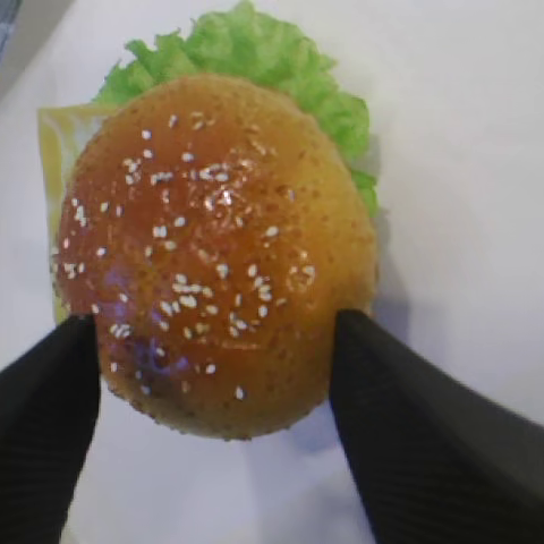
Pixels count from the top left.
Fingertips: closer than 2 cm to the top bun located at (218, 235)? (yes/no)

No

